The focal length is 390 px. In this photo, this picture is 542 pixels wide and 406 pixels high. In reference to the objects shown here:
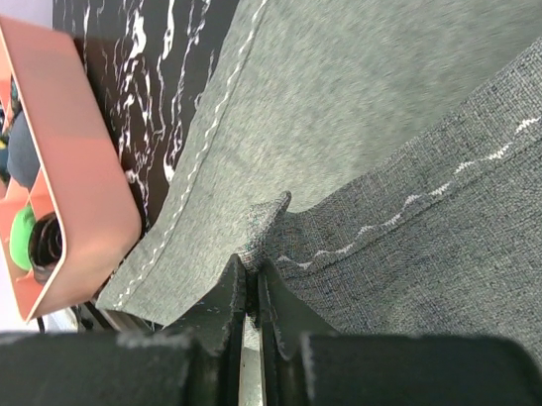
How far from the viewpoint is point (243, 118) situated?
28.0 cm

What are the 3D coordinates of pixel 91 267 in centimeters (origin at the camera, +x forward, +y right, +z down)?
(39.1, -18.5, 6.7)

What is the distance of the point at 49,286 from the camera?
0.37 m

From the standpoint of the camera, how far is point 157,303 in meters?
0.37

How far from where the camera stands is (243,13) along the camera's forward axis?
0.882 ft

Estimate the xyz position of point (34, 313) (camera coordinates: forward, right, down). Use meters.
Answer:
(0.426, -0.271, 0.126)

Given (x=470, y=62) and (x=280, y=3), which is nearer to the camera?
(x=470, y=62)

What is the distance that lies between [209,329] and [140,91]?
34.5 centimetres

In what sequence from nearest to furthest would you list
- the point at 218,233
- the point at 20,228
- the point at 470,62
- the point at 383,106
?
the point at 470,62, the point at 383,106, the point at 218,233, the point at 20,228

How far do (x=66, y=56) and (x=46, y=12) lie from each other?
0.478ft

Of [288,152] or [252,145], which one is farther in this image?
[252,145]

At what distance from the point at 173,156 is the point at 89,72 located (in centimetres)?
19.9

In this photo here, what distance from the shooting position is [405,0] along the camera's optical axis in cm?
19.5

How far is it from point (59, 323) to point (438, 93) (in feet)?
2.10

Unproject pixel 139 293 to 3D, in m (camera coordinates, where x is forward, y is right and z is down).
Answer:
(0.370, -0.128, 0.088)

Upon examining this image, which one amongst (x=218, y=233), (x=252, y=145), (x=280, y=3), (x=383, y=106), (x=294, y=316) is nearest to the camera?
(x=294, y=316)

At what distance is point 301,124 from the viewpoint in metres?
0.24

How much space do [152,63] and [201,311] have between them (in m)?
0.32

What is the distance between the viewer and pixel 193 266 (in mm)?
340

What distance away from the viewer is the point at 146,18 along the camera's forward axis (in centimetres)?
35.6

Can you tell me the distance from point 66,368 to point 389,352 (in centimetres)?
2.8

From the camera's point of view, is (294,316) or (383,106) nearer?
(294,316)

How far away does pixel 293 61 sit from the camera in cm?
24.5
